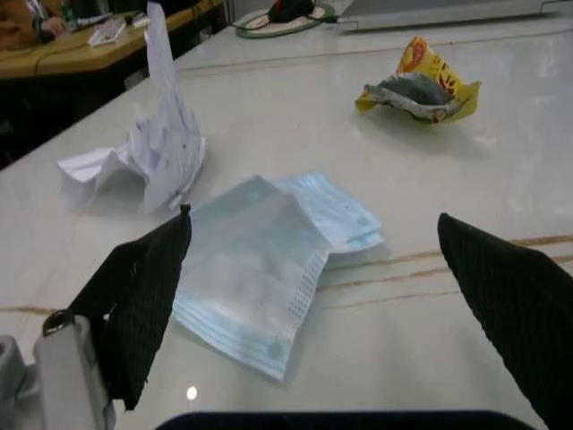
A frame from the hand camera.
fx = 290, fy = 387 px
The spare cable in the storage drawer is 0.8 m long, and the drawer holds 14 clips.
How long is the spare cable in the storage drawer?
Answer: The spare cable is 0.8 m long.
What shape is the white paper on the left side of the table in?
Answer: It is crumpled and irregular, with one part sticking up in a tall point.
Is point column 311, row 79 more in the foreground than point column 389, row 232?
Answer: no
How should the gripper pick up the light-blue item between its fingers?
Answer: Pinch a raised fold gently
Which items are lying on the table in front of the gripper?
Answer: Face mask, crumpled paper, yellow wrapper
Where along the depth axis is the flat light-blue face mask @ column 268, row 270, counting from the camera? (Unit: inches) No need to be exact.
Answer: 6 in
